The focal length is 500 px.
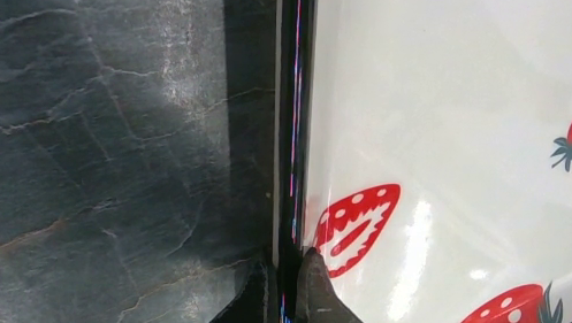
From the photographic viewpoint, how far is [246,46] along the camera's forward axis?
11.8cm

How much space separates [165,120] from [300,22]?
3.9 centimetres

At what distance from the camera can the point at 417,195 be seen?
16.8 centimetres

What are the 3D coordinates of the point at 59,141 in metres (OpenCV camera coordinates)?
(-0.048, -0.004, 0.106)

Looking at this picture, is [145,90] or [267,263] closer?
[145,90]

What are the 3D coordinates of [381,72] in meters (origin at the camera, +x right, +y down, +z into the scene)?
(0.026, -0.024, 0.137)

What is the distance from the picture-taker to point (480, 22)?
14.7cm

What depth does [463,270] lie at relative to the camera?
204 millimetres

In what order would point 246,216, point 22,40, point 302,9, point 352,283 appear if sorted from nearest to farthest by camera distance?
point 22,40 < point 302,9 < point 246,216 < point 352,283

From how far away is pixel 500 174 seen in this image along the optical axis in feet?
0.61

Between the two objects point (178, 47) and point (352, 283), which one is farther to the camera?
point (352, 283)

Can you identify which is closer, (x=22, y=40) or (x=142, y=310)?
(x=22, y=40)

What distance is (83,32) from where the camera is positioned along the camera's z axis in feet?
0.33

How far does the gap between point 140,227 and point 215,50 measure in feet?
0.15

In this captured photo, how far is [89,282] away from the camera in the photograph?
124mm

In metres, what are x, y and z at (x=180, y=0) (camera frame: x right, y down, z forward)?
(-0.022, -0.033, 0.106)

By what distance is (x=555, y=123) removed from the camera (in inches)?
7.41

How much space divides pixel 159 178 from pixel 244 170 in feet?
0.07

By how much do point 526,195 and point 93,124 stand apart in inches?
6.68

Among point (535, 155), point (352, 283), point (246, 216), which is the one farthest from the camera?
point (535, 155)

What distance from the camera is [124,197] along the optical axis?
0.12m

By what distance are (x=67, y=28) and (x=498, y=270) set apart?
19.7 cm
